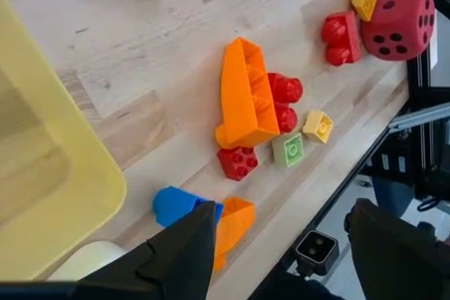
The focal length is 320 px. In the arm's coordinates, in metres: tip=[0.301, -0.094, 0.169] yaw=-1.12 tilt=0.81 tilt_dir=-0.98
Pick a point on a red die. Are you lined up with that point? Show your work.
Red die: pixel (396, 33)
Spot straight below the gripper: (87, 141)
Gap right in the image ≈ 0.406 m
Gap up in the image ≈ 0.102 m
Image right, in the arm's axes = (cos(yaw), sin(yaw)) = (cos(-1.12), sin(-1.12)) = (0.436, -0.900)
Image up, in the arm's axes = (-sin(yaw), cos(yaw)) = (0.900, 0.436)
Move = gap right · image right + gap up · image up = 0.406 · (0.436, -0.900) + 0.102 · (0.900, 0.436) = (0.269, -0.321) m
Target = tip + move = (0.301, -0.094) + (0.269, -0.321) = (0.570, -0.415) m
Length of the move = √(0.269² + (-0.321)²) = 0.419 m
Lined up (within 0.02 m)? 0.419 ≥ 0.02, so no
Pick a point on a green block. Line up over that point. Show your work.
Green block: pixel (288, 144)
Spot straight below the gripper: (87, 141)
Gap right in the image ≈ 0.211 m
Gap up in the image ≈ -0.032 m
Image right, in the arm's axes = (cos(yaw), sin(yaw)) = (cos(-1.12), sin(-1.12)) = (0.436, -0.900)
Image up, in the arm's axes = (-sin(yaw), cos(yaw)) = (0.900, 0.436)
Move = gap right · image right + gap up · image up = 0.211 · (0.436, -0.900) + (-0.032) · (0.900, 0.436) = (0.063, -0.204) m
Target = tip + move = (0.301, -0.094) + (0.063, -0.204) = (0.364, -0.298) m
Length of the move = √(0.063² + (-0.204)²) = 0.214 m
Lined up already (within 0.02 m)? 0.214 ≥ 0.02, so no
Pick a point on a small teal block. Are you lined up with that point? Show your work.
Small teal block: pixel (175, 202)
Spot straight below the gripper: (87, 141)
Gap right in the image ≈ 0.047 m
Gap up in the image ≈ -0.052 m
Image right, in the arm's axes = (cos(yaw), sin(yaw)) = (cos(-1.12), sin(-1.12)) = (0.436, -0.900)
Image up, in the arm's axes = (-sin(yaw), cos(yaw)) = (0.900, 0.436)
Move = gap right · image right + gap up · image up = 0.047 · (0.436, -0.900) + (-0.052) · (0.900, 0.436) = (-0.026, -0.065) m
Target = tip + move = (0.301, -0.094) + (-0.026, -0.065) = (0.275, -0.159) m
Length of the move = √((-0.026)² + (-0.065)²) = 0.070 m
Lined up (within 0.02 m)? 0.070 ≥ 0.02, so no
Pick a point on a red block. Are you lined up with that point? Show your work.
Red block: pixel (237, 158)
Spot straight below the gripper: (87, 141)
Gap right in the image ≈ 0.129 m
Gap up in the image ≈ -0.034 m
Image right, in the arm's axes = (cos(yaw), sin(yaw)) = (cos(-1.12), sin(-1.12)) = (0.436, -0.900)
Image up, in the arm's axes = (-sin(yaw), cos(yaw)) = (0.900, 0.436)
Move = gap right · image right + gap up · image up = 0.129 · (0.436, -0.900) + (-0.034) · (0.900, 0.436) = (0.026, -0.131) m
Target = tip + move = (0.301, -0.094) + (0.026, -0.131) = (0.327, -0.225) m
Length of the move = √(0.026² + (-0.131)²) = 0.134 m
Lined up (within 0.02 m)? 0.134 ≥ 0.02, so no
